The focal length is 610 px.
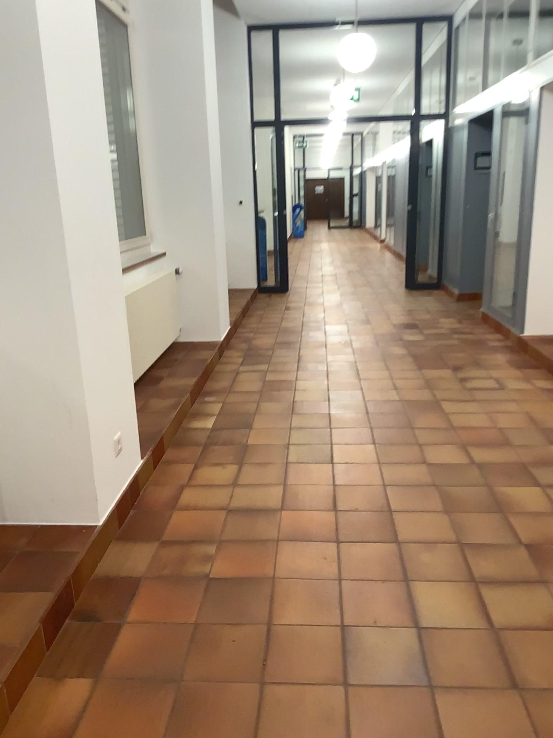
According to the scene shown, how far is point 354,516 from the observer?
8.93 feet

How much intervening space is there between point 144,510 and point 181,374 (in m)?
1.86

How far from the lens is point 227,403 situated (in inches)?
164

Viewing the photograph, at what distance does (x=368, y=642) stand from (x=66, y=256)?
5.52ft

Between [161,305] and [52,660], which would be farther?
[161,305]

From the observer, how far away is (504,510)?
107 inches

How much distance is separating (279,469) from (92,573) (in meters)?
1.15

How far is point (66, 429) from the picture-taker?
7.93 ft

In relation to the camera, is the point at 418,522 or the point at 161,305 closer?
the point at 418,522

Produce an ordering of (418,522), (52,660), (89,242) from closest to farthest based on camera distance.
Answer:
(52,660) < (89,242) < (418,522)

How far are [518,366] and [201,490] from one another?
2.97 meters

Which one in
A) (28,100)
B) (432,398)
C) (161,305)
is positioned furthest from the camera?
(161,305)

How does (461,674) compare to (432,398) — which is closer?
(461,674)

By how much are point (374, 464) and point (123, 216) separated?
2.95 metres

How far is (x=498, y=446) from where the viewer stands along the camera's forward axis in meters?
3.38

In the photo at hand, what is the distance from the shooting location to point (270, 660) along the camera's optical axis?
189cm

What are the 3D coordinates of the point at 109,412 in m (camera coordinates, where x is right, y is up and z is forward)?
(-0.73, -0.23, 2.69)

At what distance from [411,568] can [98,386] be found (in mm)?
1451

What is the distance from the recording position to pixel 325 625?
204 centimetres

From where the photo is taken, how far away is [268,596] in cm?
220

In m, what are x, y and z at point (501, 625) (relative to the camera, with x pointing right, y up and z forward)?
(0.75, -0.87, 2.01)

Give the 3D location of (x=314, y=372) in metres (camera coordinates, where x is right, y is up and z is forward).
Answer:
(0.30, -0.09, 4.78)

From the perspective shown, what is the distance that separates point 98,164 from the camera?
249cm
